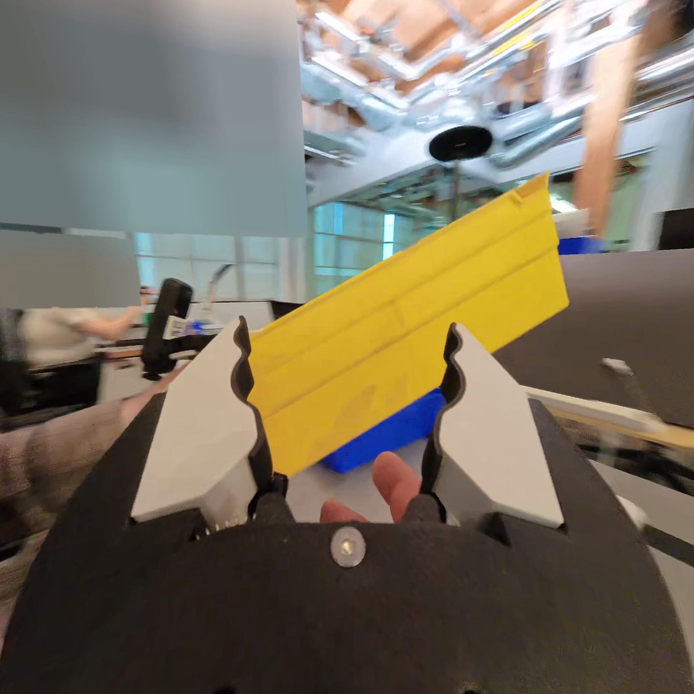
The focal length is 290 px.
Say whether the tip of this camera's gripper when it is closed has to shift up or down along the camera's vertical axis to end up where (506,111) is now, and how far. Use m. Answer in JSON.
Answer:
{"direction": "up", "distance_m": 2.627}

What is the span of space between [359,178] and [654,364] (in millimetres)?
4406

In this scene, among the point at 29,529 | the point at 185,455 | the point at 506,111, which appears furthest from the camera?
the point at 506,111

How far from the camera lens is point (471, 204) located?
16.197 ft

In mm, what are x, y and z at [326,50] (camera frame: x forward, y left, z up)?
(2441, 168, 2490)

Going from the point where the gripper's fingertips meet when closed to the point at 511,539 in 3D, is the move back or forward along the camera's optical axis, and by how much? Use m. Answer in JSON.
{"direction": "back", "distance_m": 0.098}

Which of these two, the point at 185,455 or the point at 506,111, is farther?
the point at 506,111

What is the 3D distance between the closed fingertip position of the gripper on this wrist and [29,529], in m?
0.387

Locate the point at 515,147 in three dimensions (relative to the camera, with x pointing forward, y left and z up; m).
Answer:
(3.179, -1.845, 2.177)

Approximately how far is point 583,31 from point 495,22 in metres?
1.073

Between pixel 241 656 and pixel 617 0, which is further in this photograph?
pixel 617 0

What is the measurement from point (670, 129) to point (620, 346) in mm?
3966

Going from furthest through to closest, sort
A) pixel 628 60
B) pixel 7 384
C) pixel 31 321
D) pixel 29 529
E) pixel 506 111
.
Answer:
pixel 506 111
pixel 628 60
pixel 31 321
pixel 7 384
pixel 29 529

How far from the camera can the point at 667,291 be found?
432 mm

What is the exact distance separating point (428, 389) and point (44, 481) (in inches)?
14.38

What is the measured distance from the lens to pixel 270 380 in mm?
189

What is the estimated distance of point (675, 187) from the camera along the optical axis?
105.67 inches

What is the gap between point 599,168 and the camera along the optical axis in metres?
2.097

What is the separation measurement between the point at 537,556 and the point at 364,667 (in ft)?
0.116

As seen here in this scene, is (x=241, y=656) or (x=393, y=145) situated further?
(x=393, y=145)

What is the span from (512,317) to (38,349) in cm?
236.6

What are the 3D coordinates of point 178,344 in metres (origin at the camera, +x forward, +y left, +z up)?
(0.344, 0.199, 0.003)

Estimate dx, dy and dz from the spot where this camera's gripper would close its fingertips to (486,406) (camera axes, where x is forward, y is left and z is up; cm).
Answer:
(-6.9, -4.0, -3.2)

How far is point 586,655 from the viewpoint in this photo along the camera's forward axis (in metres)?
0.039

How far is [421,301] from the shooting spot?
20.3cm

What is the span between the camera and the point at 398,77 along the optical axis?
9.176 ft

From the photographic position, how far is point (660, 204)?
2.768m
